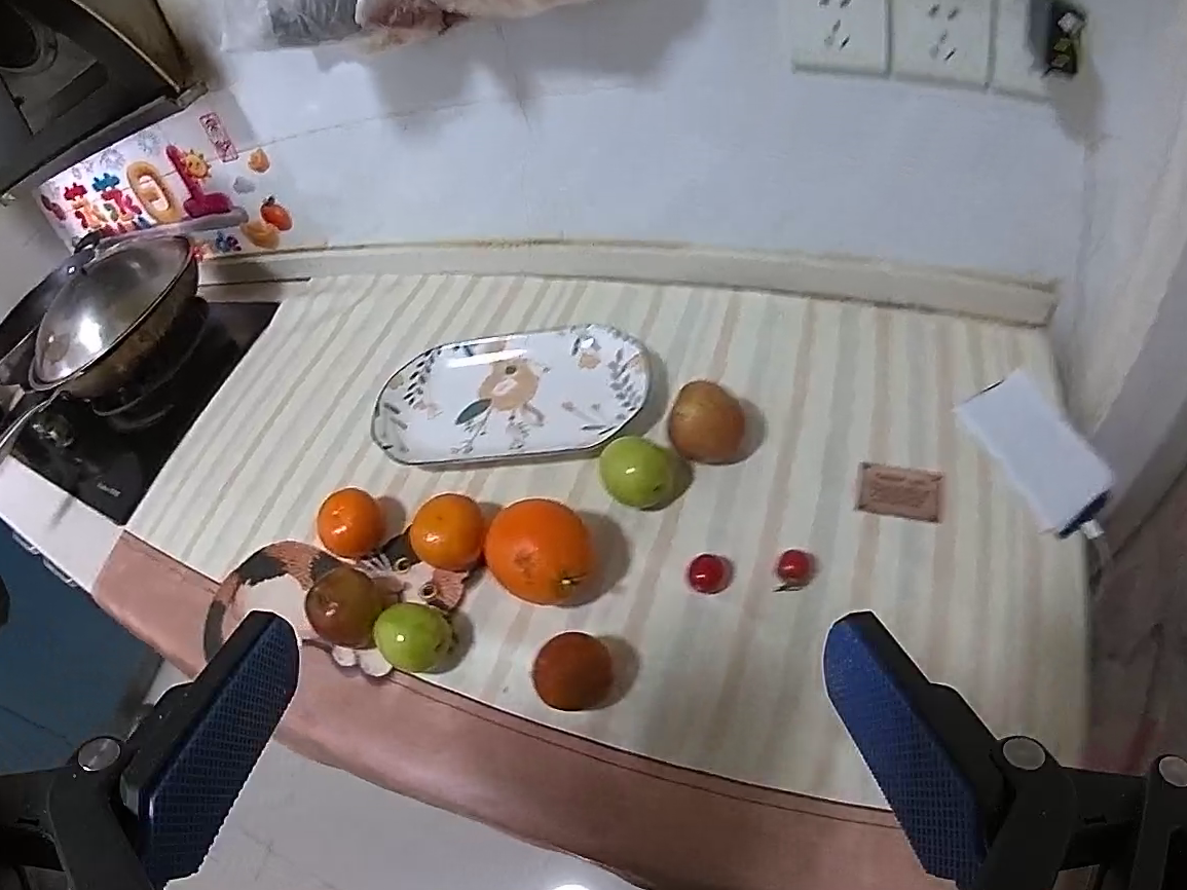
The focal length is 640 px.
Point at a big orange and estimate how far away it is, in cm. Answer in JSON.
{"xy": [540, 551], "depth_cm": 44.2}
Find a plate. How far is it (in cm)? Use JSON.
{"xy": [533, 393], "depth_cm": 62.0}
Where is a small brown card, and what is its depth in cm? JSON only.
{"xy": [887, 490], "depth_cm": 47.0}
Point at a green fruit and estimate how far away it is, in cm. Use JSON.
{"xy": [413, 634], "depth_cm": 44.5}
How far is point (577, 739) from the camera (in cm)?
41.0
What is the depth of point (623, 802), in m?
0.374
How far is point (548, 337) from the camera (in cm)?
64.2
